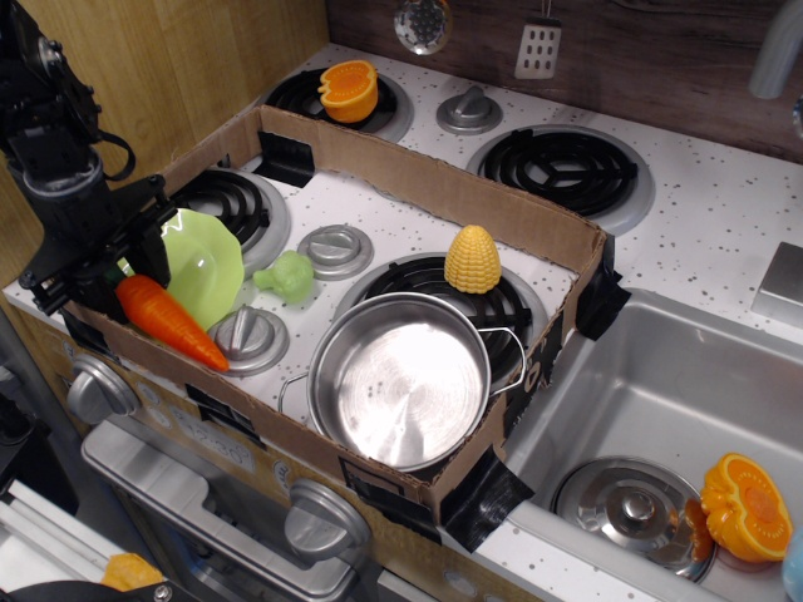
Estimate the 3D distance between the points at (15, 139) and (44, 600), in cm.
21.8
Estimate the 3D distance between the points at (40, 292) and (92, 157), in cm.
8.2
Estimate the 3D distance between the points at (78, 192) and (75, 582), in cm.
20.5
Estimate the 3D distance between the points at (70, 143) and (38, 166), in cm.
2.2
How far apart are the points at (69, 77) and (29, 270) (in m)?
0.114
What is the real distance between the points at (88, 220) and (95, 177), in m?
0.030
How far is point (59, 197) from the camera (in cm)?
39.1
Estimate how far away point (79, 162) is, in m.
0.388
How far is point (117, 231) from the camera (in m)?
0.436
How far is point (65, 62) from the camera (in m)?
0.366
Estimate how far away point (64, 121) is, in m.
0.372
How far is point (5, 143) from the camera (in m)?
0.378
